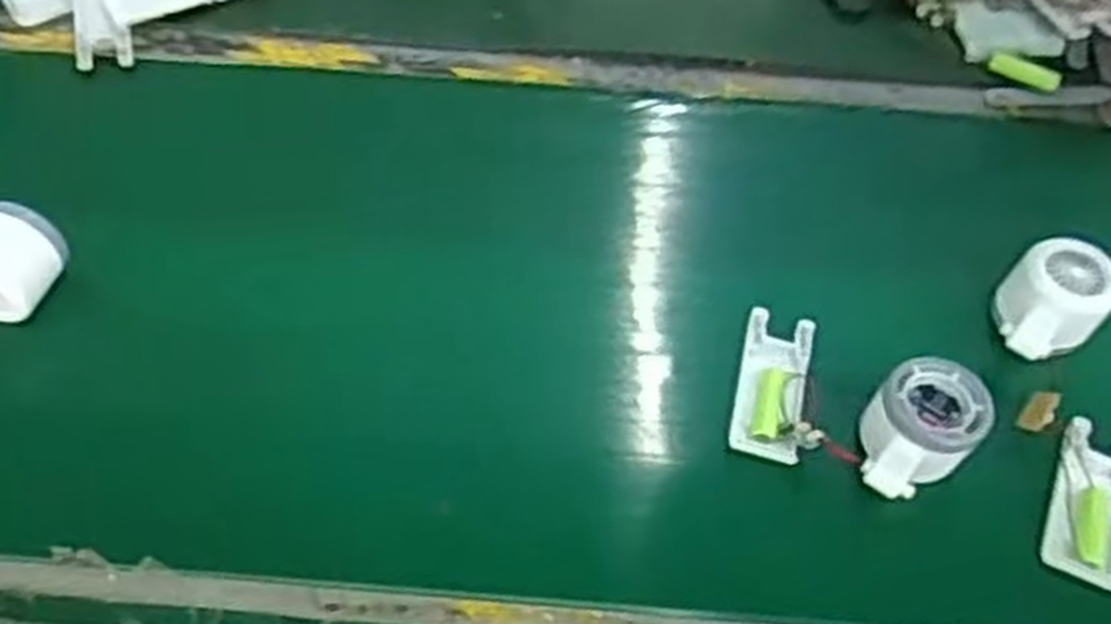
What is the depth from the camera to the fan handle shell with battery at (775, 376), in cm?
70.1
